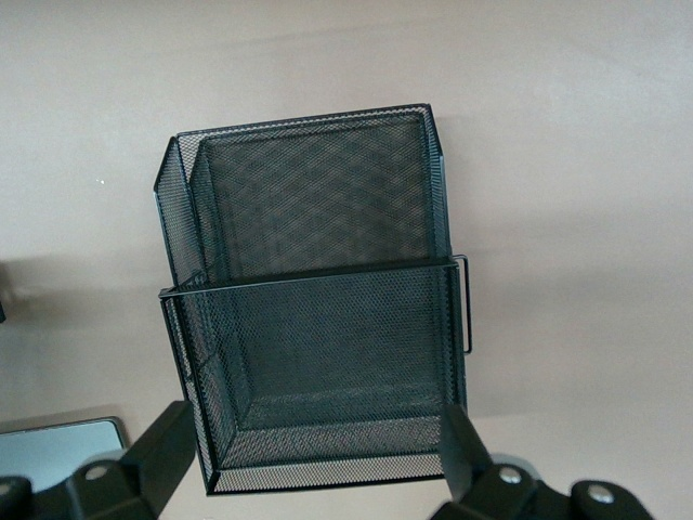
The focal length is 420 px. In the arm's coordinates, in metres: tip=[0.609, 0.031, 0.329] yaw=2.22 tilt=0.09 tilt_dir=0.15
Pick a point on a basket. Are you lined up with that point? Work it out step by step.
Basket: at (315, 272)
Where the gripper would land: (348, 258)
Offset right in the picture ~ -0.024 m
Offset up in the picture ~ 0.011 m (measured parallel to the ground, though from here the point appears below the landing spot)
Picture right, in the arm's axes = (cos(yaw), sin(yaw)) = (cos(2.22), sin(2.22)) = (-0.605, 0.797)
Picture up, in the arm's axes = (-sin(yaw), cos(yaw)) = (-0.797, -0.605)
Move = offset right * picture right + offset up * picture up = -0.024 * (-0.605, 0.797) + 0.011 * (-0.797, -0.605) = (0.006, -0.026) m
New position = tip + move = (0.609, 0.031) + (0.006, -0.026) = (0.615, 0.005) m
Distance to move = sqrt(0.006**2 + (-0.026)**2) = 0.027 m
Lined up (within 0.02 m)? 0.027 >= 0.02, so no
